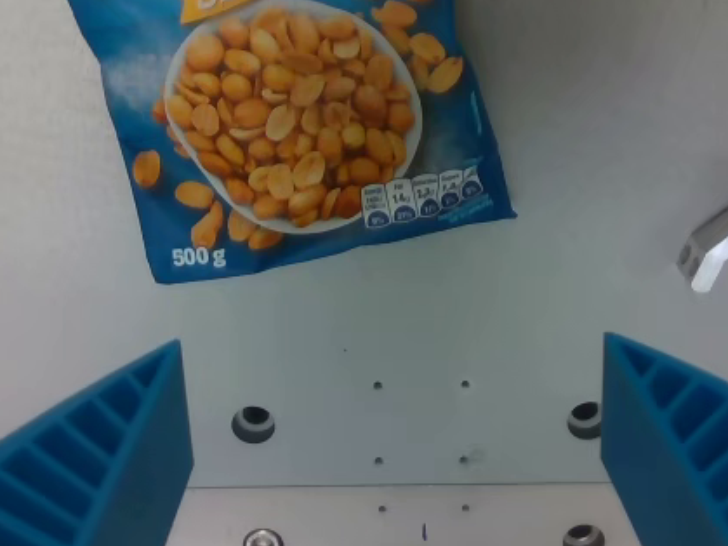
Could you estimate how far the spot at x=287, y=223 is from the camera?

386 mm

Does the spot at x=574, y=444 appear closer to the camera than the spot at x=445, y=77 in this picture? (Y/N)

N

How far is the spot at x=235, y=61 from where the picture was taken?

354 mm

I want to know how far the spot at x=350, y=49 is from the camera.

350 mm

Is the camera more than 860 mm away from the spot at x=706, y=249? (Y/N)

N

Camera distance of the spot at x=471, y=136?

371 mm

